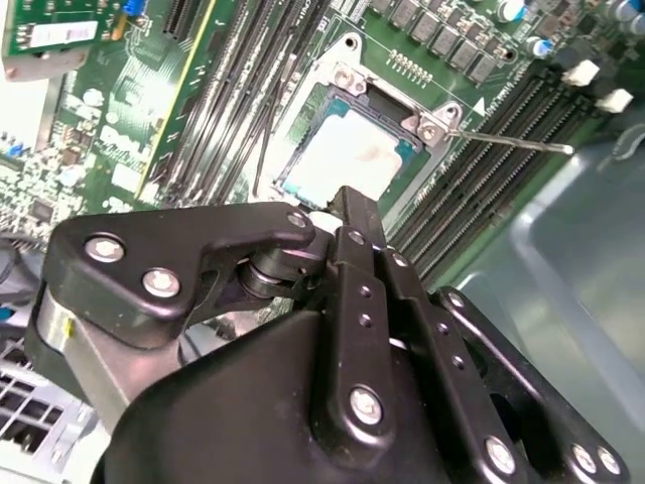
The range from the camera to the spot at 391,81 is 182 millimeters.
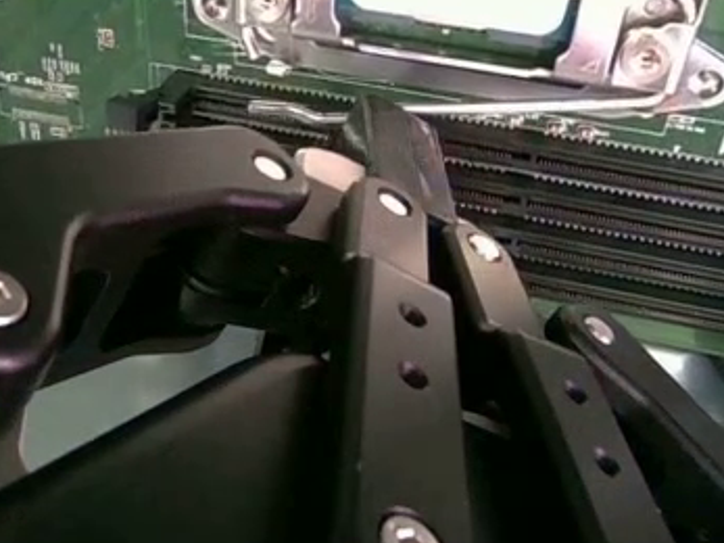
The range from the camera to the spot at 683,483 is 108 millimeters.
